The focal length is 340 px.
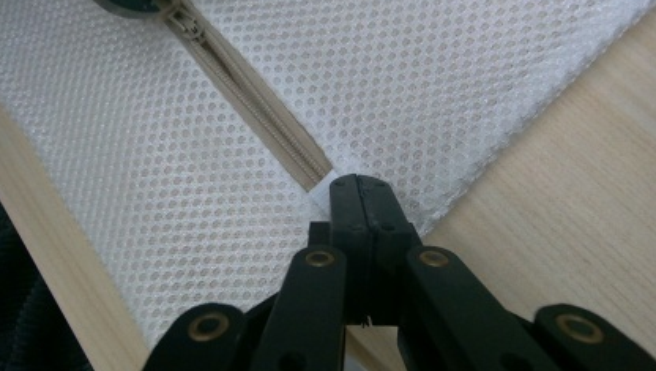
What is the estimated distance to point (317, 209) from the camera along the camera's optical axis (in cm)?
11.2

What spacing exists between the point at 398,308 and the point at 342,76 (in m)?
0.079

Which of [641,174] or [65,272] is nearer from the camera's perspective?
[641,174]

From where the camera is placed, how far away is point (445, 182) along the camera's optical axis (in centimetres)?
10.6

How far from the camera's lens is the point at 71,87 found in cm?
13.8

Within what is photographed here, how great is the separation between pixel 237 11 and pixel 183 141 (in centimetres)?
5.3

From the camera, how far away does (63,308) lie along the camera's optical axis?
124 millimetres

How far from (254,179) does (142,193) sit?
4.4 centimetres

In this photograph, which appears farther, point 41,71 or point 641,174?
point 41,71

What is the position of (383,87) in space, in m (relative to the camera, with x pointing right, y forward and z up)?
(0.019, 0.115, 0.033)

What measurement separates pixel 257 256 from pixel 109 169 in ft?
0.226

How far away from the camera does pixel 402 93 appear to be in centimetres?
11.4

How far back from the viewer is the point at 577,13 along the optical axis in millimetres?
107

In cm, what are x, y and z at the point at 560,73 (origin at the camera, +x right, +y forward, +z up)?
(7.2, 10.5, 3.5)

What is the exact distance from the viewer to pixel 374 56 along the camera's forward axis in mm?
118

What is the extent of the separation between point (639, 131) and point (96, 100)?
190mm

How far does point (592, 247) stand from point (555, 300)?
0.019 m

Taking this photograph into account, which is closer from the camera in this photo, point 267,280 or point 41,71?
point 267,280

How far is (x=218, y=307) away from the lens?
60mm

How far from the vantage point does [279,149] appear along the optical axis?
118mm

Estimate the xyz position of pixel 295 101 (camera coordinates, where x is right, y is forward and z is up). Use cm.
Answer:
(-1.1, 12.0, 2.9)
